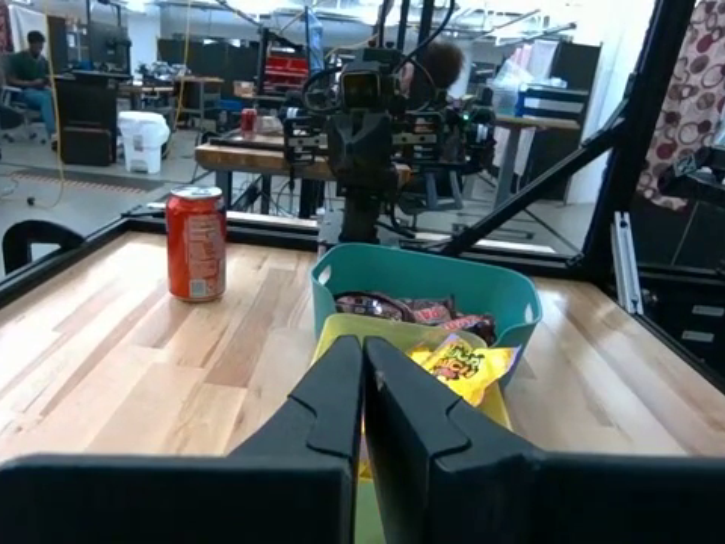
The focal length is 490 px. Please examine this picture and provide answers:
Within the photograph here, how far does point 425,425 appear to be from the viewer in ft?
0.221

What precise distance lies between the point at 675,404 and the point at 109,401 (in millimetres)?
500

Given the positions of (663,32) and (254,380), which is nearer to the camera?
(254,380)

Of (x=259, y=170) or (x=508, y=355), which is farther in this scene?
(x=259, y=170)

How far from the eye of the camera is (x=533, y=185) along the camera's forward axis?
73.4 centimetres

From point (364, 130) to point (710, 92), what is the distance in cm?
339.1

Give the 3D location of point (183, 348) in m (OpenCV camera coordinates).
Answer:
(-0.170, 0.072, 0.450)

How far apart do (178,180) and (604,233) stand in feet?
15.479

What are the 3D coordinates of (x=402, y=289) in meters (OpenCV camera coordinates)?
(0.043, 0.019, 0.553)

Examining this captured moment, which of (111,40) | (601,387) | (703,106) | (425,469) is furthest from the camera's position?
(111,40)

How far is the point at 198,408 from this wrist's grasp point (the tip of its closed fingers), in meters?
0.305

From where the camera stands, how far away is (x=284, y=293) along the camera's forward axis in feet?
1.961

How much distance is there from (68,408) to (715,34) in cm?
387.1

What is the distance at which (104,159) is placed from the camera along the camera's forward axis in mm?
4969

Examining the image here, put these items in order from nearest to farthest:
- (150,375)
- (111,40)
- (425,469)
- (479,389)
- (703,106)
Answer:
(425,469) < (479,389) < (150,375) < (703,106) < (111,40)

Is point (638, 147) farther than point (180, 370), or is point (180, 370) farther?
point (638, 147)

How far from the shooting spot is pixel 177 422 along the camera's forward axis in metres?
0.354

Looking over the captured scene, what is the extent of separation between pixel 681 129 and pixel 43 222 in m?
3.638

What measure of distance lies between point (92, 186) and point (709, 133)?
4.724 metres

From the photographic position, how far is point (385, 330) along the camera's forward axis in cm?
40.9

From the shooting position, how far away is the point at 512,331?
0.409 m

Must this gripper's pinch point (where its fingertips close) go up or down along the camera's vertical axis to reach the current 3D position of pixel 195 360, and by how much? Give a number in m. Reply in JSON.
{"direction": "down", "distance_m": 0.061}

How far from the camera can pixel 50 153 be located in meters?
4.941

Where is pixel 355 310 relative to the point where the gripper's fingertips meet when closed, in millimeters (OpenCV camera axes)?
(-8, 15, 339)

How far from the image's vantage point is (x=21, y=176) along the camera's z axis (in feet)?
14.461

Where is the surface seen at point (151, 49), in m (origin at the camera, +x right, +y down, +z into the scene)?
(-2.144, -2.269, 4.799)

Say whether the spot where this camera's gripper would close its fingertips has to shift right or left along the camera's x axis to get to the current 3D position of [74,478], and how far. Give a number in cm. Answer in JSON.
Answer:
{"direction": "left", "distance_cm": 2.1}
